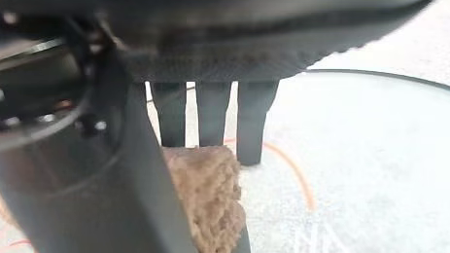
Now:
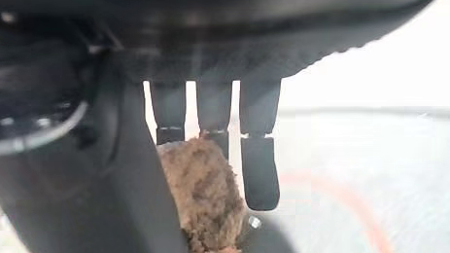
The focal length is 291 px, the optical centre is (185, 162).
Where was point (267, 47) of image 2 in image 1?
on the gripper
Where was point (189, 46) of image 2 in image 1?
on the gripper
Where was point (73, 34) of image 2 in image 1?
on the gripper
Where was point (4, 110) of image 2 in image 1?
on the gripper
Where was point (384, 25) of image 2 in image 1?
on the gripper
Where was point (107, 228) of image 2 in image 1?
on the gripper
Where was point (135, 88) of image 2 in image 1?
on the gripper
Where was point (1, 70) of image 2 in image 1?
on the gripper
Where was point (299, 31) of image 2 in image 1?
on the gripper
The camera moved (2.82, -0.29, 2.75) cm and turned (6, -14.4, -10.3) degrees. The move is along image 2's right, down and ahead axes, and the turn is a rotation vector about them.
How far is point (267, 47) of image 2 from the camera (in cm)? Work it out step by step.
Same point in image 1: it moves with the camera, so can't triangulate
Depth: about 5.9 cm
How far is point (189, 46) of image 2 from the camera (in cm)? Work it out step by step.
Same point in image 1: it moves with the camera, so can't triangulate
Depth: about 5.7 cm
